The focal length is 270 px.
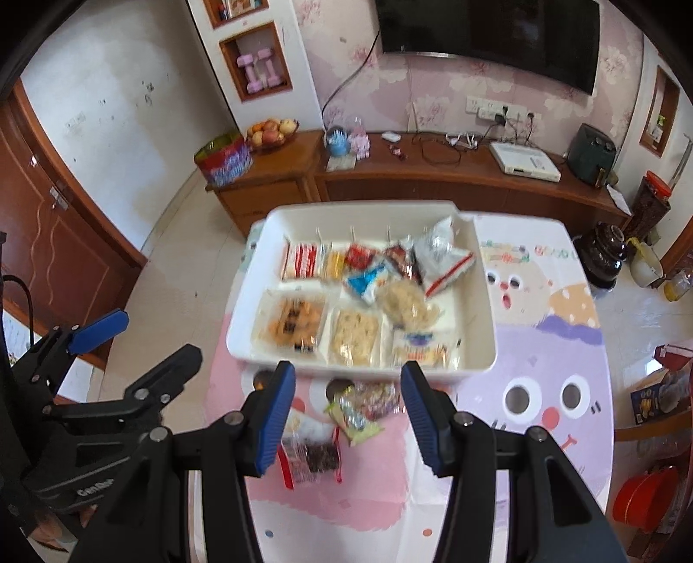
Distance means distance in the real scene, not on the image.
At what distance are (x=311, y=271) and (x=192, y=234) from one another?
1.65m

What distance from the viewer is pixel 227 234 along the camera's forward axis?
5.035 ft

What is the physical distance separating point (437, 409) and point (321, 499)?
29.2 cm

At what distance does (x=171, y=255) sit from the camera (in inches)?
61.55

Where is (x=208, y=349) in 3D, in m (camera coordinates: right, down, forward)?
(-0.676, 0.252, 1.152)

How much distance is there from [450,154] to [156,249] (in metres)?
2.07

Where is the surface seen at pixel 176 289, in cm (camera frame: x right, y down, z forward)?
(-105.5, -5.0, 138.6)

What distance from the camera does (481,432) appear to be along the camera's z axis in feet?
0.22

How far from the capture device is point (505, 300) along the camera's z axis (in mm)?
356

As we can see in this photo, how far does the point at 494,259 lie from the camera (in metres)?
0.39

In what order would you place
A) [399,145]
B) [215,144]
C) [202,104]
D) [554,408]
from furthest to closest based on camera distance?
[202,104], [399,145], [215,144], [554,408]

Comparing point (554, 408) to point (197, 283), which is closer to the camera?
point (554, 408)

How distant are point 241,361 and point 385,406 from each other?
227 mm

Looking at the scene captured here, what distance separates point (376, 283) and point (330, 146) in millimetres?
992

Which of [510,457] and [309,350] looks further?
[309,350]

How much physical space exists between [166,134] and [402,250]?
2357mm

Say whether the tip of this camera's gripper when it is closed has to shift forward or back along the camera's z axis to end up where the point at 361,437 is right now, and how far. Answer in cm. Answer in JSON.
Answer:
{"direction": "forward", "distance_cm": 16.2}

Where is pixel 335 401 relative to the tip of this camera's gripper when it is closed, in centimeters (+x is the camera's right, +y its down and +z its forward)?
(-1.5, 8.8, 17.5)

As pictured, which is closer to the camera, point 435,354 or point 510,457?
point 510,457

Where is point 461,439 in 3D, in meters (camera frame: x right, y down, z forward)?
(0.036, 0.045, 0.070)

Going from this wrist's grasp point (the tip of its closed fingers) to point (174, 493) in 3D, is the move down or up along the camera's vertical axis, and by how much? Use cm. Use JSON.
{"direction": "down", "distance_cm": 2.0}

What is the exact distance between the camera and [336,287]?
403 mm

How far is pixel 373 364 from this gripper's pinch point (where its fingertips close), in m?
0.20

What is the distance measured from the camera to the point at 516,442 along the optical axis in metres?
0.07

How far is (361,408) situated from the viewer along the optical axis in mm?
292

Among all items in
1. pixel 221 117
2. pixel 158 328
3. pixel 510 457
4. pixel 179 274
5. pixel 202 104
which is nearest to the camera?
pixel 510 457

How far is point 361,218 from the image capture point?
1.313ft
